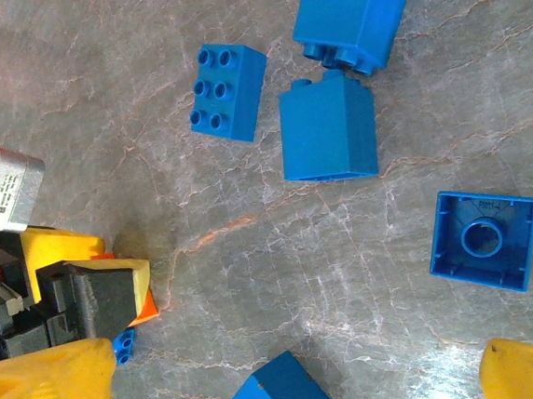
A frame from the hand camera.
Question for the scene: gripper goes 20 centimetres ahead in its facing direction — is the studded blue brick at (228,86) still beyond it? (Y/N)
N
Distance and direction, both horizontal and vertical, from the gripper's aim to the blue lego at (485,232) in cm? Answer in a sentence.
Move 7 centimetres to the right and 1 centimetre up.
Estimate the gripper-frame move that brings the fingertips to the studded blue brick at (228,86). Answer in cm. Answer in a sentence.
Using the gripper's own axes, the move from the fingertips to the studded blue brick at (228,86) is 4 centimetres to the left, 5 centimetres up and 13 centimetres forward.
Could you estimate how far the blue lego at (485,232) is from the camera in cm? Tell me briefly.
Depth: 13 centimetres.
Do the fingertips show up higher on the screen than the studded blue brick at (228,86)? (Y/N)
N.
